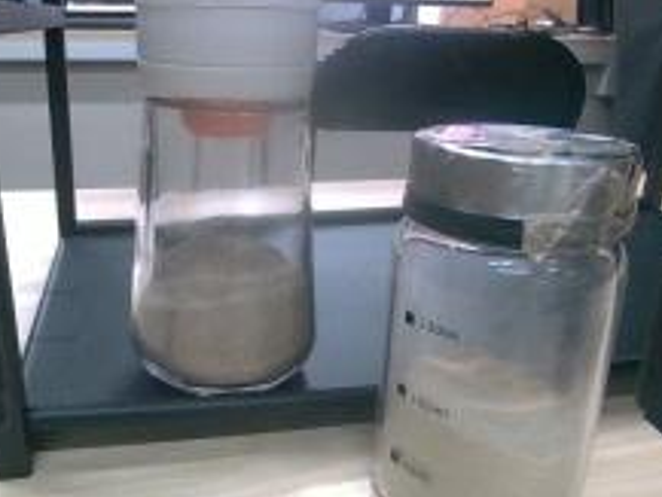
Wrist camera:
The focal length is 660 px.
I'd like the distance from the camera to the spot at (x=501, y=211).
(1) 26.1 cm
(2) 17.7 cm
2
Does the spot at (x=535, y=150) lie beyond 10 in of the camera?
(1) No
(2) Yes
1
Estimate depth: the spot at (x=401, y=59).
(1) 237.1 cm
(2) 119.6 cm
2
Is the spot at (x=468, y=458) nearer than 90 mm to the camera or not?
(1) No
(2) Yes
1
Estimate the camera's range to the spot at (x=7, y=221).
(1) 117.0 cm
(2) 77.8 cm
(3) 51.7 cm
3
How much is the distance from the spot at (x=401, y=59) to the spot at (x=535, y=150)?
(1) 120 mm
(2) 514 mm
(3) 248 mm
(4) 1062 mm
4
